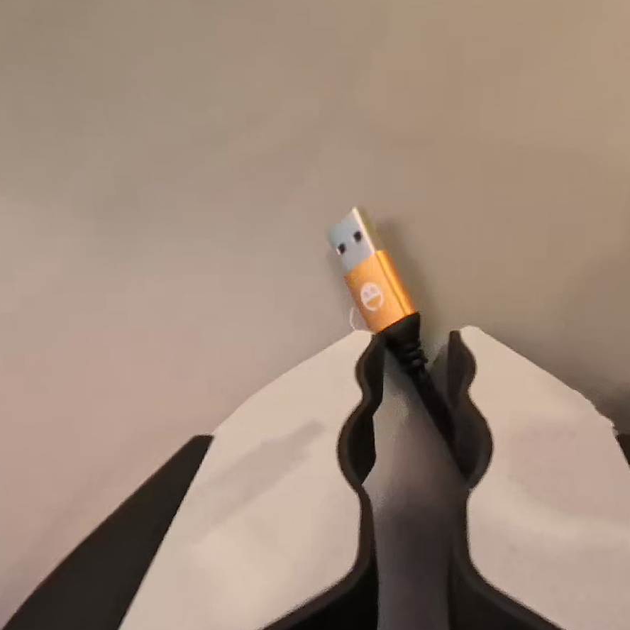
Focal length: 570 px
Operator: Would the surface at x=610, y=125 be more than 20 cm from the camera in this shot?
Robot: no
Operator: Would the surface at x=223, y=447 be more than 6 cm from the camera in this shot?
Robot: yes
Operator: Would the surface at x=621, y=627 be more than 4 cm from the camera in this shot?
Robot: yes
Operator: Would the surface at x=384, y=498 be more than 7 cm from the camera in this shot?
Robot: yes
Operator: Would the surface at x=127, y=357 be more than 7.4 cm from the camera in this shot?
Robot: yes
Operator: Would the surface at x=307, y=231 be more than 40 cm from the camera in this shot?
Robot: no
